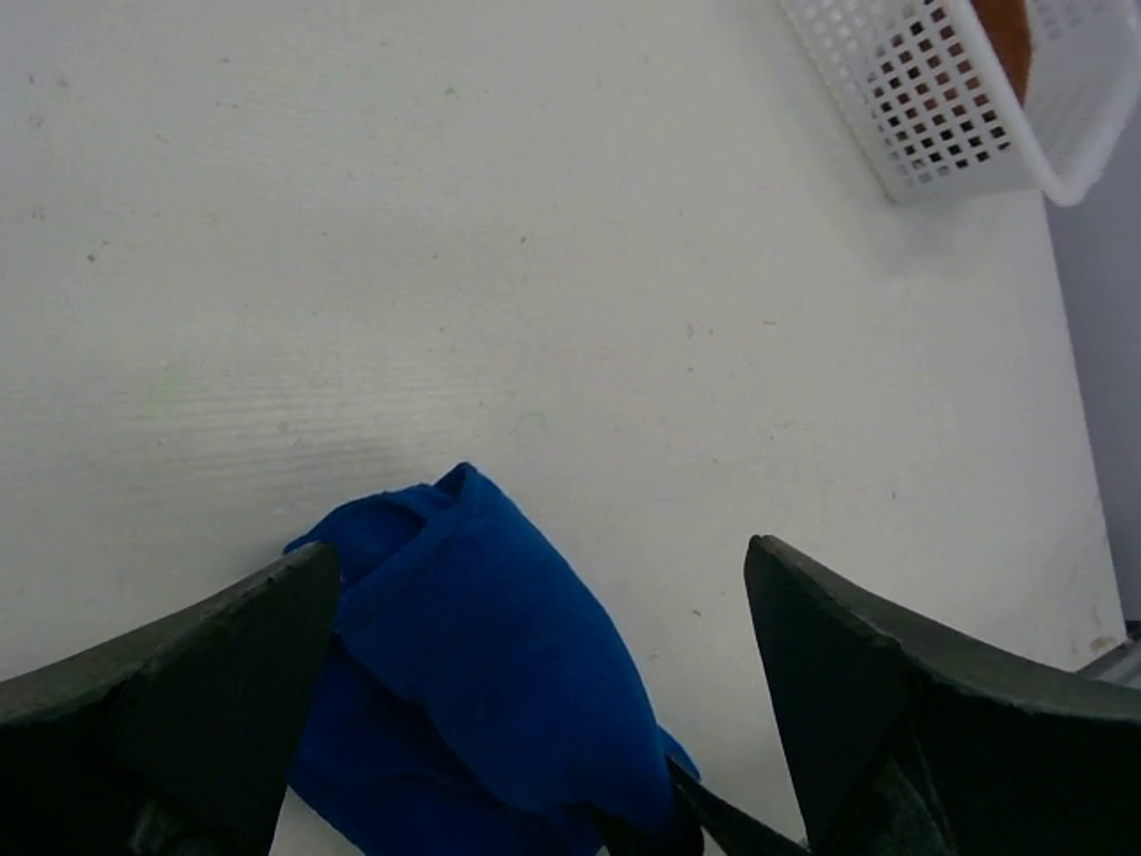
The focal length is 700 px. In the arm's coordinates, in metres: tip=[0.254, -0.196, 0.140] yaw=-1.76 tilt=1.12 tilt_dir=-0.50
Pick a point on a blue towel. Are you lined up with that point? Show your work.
Blue towel: pixel (482, 717)
Spot straight below the gripper: (426, 552)
Error right in the picture ≈ 0.023 m
Error up in the picture ≈ -0.051 m
Picture right, in the arm's axes = (cos(yaw), sin(yaw)) = (cos(-1.76), sin(-1.76)) = (-0.188, -0.982)
Picture up, in the arm's axes = (-sin(yaw), cos(yaw)) = (0.982, -0.188)
Move = error right * picture right + error up * picture up = 0.023 * (-0.188, -0.982) + (-0.051) * (0.982, -0.188) = (-0.054, -0.013) m
New position = tip + move = (0.254, -0.196) + (-0.054, -0.013) = (0.200, -0.209) m
Distance to move = sqrt((-0.054)^2 + (-0.013)^2) = 0.056 m
Lined up (within 0.02 m)? 0.056 >= 0.02, so no
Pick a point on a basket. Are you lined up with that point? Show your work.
Basket: pixel (913, 72)
Spot straight below the gripper: (426, 552)
Error right in the picture ≈ 0.285 m
Error up in the picture ≈ 0.282 m
Picture right, in the arm's axes = (cos(yaw), sin(yaw)) = (cos(-1.76), sin(-1.76)) = (-0.188, -0.982)
Picture up, in the arm's axes = (-sin(yaw), cos(yaw)) = (0.982, -0.188)
Move = error right * picture right + error up * picture up = 0.285 * (-0.188, -0.982) + 0.282 * (0.982, -0.188) = (0.223, -0.333) m
New position = tip + move = (0.254, -0.196) + (0.223, -0.333) = (0.477, -0.529) m
Distance to move = sqrt(0.223^2 + (-0.333)^2) = 0.401 m
Lined up (within 0.02 m)? 0.401 >= 0.02, so no
